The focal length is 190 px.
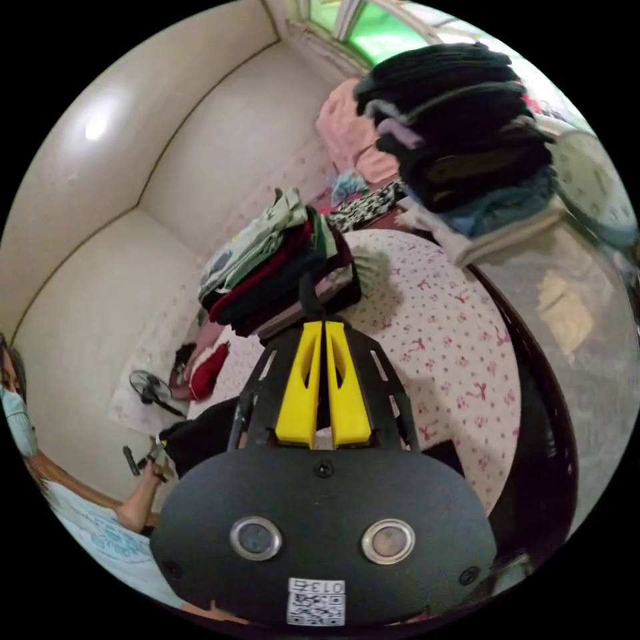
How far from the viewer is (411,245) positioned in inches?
17.03

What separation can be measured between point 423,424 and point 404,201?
2.127 ft

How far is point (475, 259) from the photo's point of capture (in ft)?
0.790

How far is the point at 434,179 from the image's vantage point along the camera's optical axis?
0.695ft

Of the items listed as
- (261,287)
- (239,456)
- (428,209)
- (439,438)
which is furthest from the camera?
(261,287)

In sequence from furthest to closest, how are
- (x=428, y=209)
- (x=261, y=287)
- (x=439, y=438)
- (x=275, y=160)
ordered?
(x=275, y=160) > (x=261, y=287) > (x=428, y=209) > (x=439, y=438)

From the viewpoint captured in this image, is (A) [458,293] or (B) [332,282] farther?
(B) [332,282]

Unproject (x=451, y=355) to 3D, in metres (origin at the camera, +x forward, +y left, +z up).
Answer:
(0.248, -0.202, -0.048)

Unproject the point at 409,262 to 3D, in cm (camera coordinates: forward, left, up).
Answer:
(40.6, -21.3, 15.0)

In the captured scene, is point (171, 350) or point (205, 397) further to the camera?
point (171, 350)

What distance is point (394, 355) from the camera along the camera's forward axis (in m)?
0.315

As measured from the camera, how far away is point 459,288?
292mm

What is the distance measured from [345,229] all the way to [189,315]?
228.2 centimetres

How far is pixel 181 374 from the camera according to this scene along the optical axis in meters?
1.609

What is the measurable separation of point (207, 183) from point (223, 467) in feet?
9.520

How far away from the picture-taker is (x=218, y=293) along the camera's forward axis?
420 millimetres

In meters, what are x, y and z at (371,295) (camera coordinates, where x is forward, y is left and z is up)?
(0.429, -0.119, 0.069)

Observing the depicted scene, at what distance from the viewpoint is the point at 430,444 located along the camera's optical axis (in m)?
0.200

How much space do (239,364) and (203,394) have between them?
24.8cm

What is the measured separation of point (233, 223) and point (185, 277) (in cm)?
103.9

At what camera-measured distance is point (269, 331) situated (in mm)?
496

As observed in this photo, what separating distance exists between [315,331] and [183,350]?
2238mm
